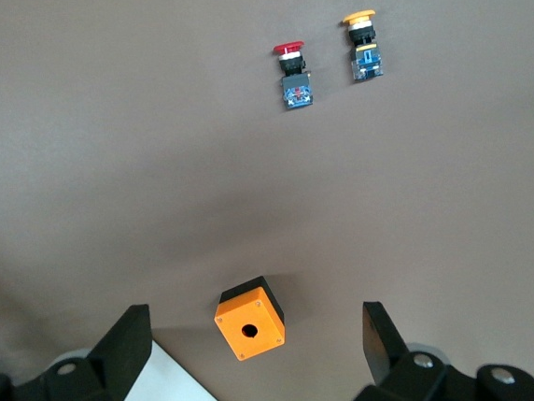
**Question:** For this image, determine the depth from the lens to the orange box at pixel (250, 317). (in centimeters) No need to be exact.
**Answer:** 49 centimeters.

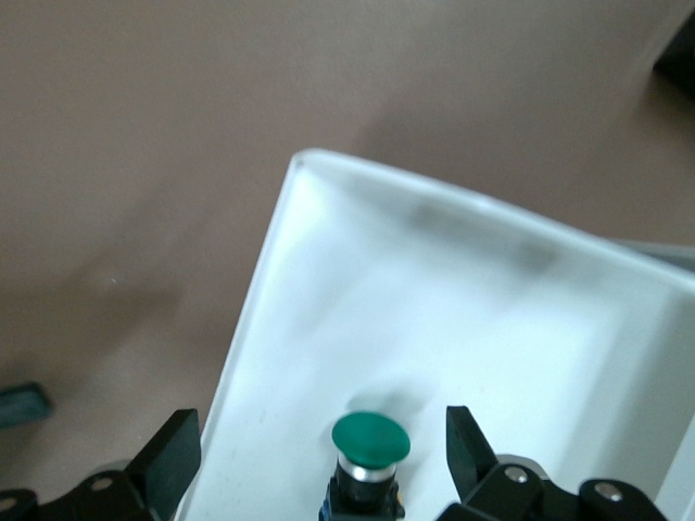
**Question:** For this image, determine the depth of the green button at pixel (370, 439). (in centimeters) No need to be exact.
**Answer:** 20 centimeters.

